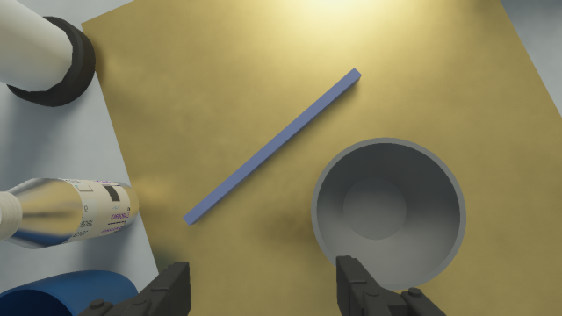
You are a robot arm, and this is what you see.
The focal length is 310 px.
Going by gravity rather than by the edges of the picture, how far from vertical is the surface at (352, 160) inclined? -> 26°.
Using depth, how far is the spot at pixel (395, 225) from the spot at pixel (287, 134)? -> 125 millimetres.
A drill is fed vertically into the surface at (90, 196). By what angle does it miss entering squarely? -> 90°.
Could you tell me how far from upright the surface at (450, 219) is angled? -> 19°.
